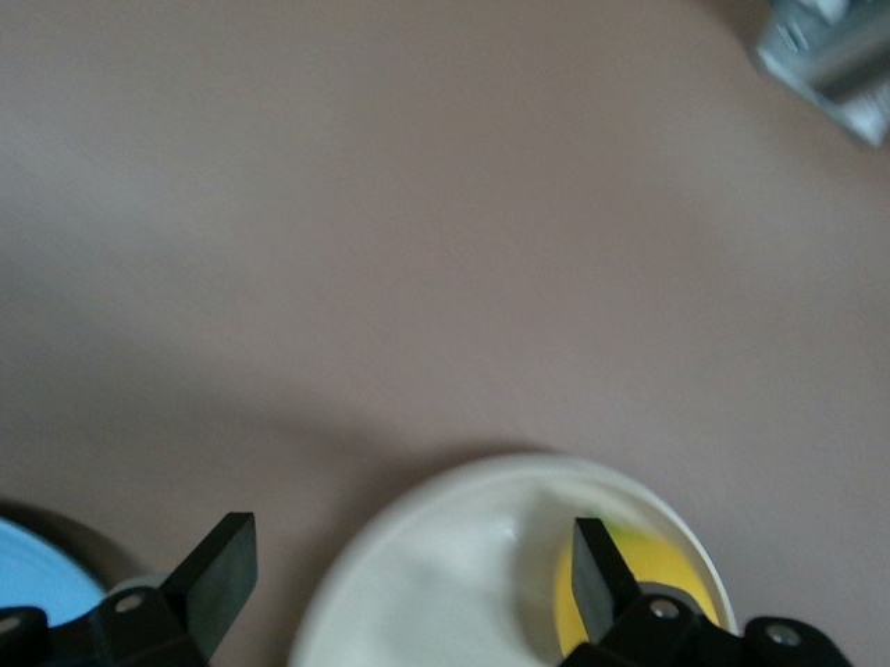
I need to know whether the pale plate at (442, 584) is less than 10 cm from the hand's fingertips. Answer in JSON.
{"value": true}
